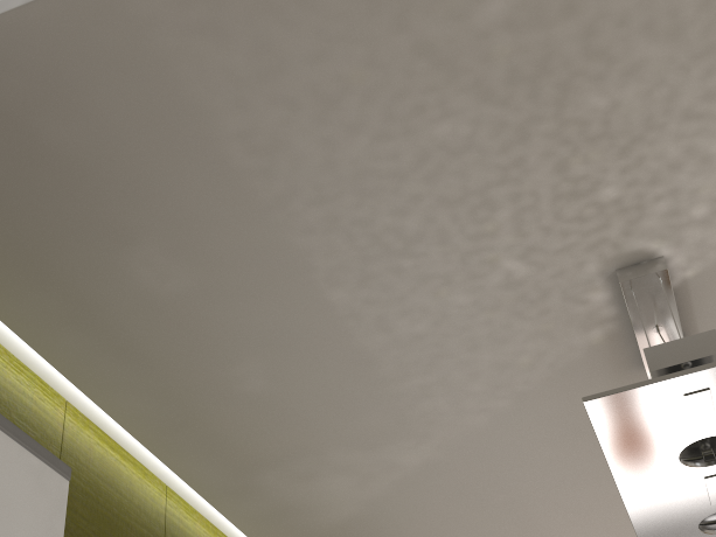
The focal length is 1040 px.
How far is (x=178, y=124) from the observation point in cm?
195

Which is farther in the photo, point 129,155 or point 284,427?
point 284,427

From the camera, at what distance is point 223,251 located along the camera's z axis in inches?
87.9

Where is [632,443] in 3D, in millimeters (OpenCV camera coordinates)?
(437, 278, 1638)

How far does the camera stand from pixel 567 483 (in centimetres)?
319

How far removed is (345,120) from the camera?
198 centimetres

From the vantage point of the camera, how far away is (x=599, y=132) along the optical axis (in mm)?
2053

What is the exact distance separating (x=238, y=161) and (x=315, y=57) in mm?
291

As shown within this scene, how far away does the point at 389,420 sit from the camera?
2.82 meters

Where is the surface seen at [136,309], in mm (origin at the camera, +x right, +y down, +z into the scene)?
(-504, 95, 2361)

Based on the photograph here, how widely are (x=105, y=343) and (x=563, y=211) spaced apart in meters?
1.10

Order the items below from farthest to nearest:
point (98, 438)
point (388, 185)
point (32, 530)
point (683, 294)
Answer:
point (98, 438)
point (683, 294)
point (388, 185)
point (32, 530)

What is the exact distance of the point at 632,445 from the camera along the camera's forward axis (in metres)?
1.64

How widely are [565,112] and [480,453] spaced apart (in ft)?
4.27

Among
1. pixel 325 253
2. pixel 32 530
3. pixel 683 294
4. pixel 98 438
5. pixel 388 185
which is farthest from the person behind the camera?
pixel 98 438

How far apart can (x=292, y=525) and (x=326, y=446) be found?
0.49 m

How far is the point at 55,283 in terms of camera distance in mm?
2267

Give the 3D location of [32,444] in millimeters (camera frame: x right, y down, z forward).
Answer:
(-519, 280, 1652)

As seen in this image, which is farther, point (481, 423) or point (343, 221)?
point (481, 423)

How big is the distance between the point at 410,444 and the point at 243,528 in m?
0.67

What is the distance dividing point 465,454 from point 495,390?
336 mm

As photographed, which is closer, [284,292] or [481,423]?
[284,292]

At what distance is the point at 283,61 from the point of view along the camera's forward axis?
6.09 ft
